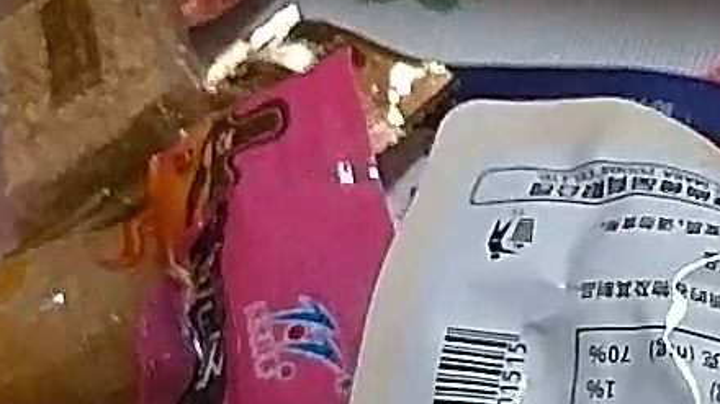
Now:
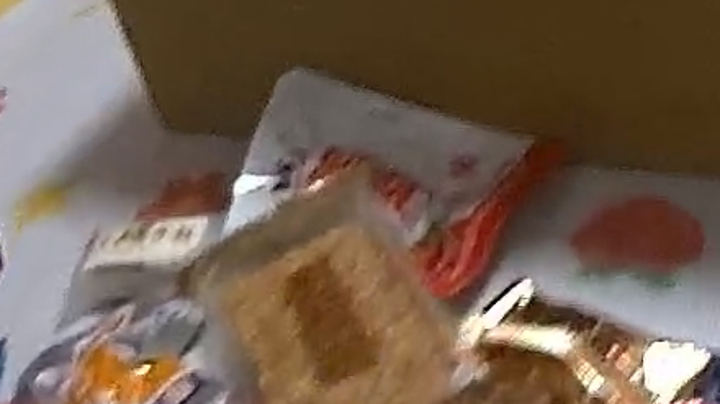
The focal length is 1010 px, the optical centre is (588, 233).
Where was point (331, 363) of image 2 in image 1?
[63, 81]
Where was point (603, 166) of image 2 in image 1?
out of view
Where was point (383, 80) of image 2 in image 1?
out of view
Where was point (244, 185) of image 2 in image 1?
out of view
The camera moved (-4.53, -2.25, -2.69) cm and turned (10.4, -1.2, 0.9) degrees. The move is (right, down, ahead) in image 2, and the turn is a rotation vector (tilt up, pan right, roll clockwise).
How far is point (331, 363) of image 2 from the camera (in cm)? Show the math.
Same point in image 1: (63, 81)
Lens distortion: too large to triangulate
Depth ≈ 21.4 cm
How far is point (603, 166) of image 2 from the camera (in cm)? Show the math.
Same point in image 1: out of view, so can't triangulate
Depth ≈ 28.9 cm
